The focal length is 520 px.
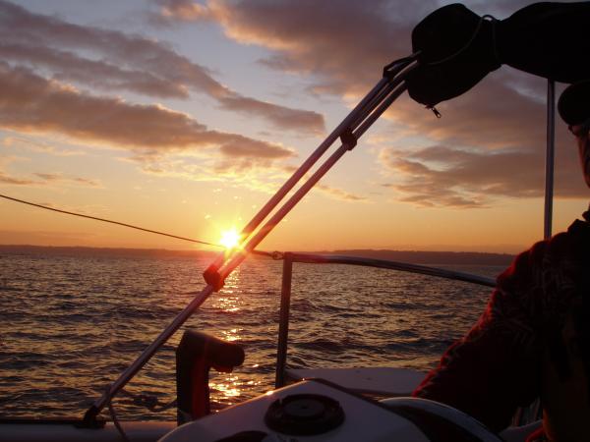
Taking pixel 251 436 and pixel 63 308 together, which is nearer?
pixel 251 436

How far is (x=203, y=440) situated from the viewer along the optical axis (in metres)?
0.91

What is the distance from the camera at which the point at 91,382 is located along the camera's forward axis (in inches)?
379

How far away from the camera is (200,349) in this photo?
143 cm

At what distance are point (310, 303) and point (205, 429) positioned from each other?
25.3m

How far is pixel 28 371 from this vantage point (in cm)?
1029

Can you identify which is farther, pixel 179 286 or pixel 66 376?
pixel 179 286

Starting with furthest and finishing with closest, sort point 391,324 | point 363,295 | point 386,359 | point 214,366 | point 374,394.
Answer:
point 363,295
point 391,324
point 386,359
point 374,394
point 214,366

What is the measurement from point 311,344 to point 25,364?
21.1 feet

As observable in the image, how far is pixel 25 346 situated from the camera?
13398 mm

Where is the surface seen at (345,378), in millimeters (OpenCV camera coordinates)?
(256, 799, 2654)

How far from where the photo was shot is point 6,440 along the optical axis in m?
2.59

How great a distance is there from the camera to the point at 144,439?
267 cm

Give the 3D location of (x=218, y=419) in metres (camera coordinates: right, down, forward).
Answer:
(-0.14, 0.36, 0.95)

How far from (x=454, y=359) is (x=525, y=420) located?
1191 mm

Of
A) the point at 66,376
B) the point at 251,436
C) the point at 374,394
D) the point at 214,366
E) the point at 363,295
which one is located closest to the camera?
the point at 251,436

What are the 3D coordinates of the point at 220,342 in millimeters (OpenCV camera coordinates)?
(-197, 322, 1389)

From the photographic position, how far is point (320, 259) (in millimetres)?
2574

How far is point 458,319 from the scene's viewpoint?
21.8 meters

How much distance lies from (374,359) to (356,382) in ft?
31.0

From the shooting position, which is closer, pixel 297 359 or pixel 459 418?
pixel 459 418

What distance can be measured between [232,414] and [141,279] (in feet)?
172

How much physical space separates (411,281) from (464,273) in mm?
57555
